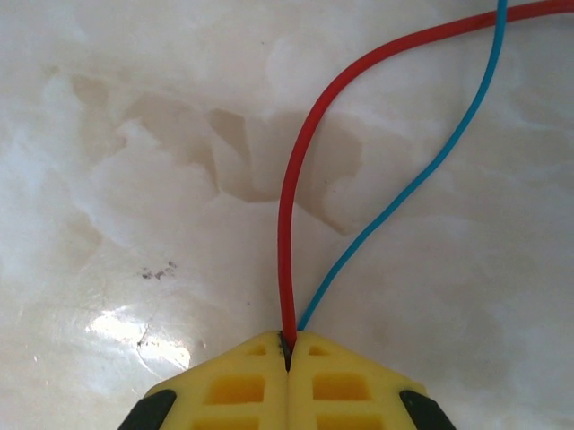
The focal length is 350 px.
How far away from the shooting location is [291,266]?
9.2 cm

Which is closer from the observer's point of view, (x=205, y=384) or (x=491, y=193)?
(x=205, y=384)

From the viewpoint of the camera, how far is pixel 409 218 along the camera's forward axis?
92mm

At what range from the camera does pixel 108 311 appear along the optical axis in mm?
95

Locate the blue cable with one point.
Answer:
[395,205]

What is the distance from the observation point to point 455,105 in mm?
88

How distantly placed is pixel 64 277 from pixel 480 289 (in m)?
0.11

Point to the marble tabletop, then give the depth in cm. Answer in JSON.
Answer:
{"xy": [108, 134], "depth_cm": 9.0}

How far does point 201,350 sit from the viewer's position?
0.315ft

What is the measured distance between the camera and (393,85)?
0.289 ft

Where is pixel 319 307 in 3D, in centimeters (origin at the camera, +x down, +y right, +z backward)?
(2.4, 0.9, -9.4)

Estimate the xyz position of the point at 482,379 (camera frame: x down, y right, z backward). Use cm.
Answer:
(4.4, 5.4, -9.6)

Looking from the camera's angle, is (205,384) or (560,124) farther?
(560,124)

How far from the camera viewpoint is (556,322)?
0.308 ft

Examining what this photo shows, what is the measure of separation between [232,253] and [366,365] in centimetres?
4.3

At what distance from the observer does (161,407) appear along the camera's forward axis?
59mm

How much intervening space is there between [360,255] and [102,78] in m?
0.08

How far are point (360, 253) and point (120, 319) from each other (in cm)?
6.7
